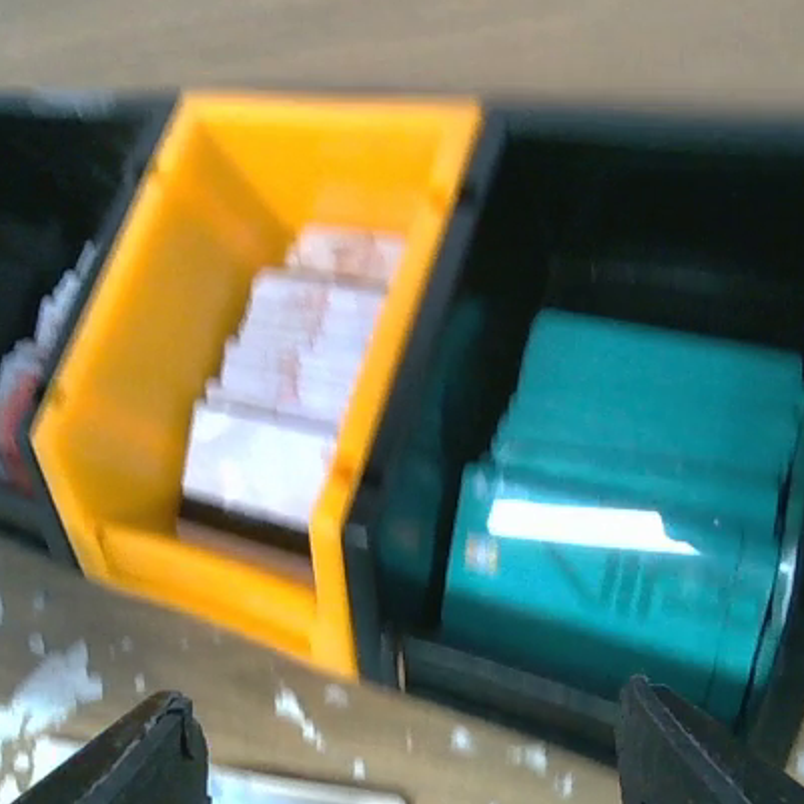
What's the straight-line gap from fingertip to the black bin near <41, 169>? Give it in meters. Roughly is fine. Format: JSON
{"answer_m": 0.36}
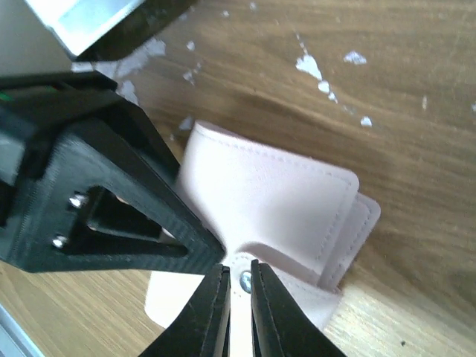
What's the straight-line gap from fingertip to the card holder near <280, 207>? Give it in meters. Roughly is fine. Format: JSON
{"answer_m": 0.03}
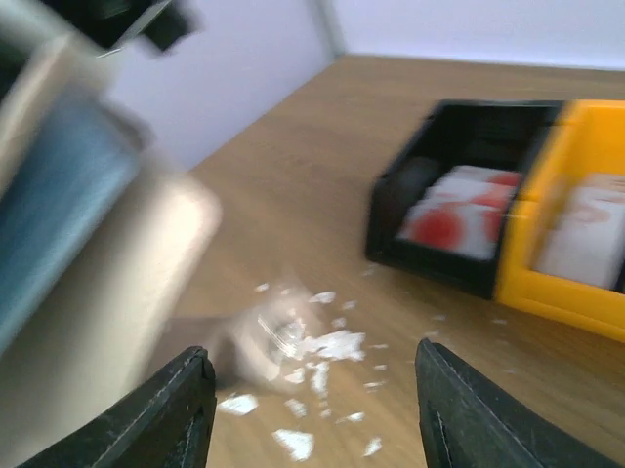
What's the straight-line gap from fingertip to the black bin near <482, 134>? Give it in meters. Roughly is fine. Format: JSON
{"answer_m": 0.36}
